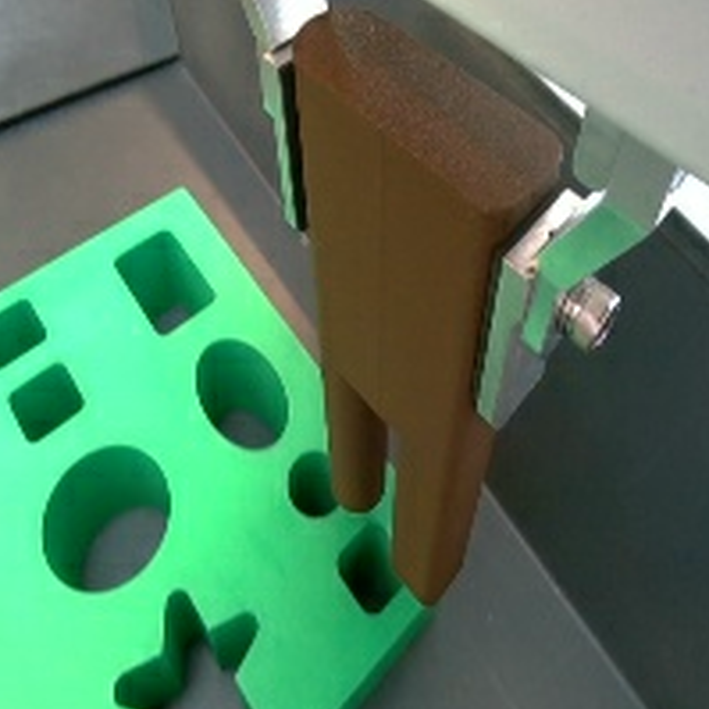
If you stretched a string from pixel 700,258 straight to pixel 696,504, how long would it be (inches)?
3in.
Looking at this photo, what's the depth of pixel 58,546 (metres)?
0.25m.
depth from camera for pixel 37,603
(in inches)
9in.
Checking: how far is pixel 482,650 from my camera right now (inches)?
11in.
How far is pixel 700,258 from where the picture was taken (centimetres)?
21cm.
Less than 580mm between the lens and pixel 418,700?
Yes.
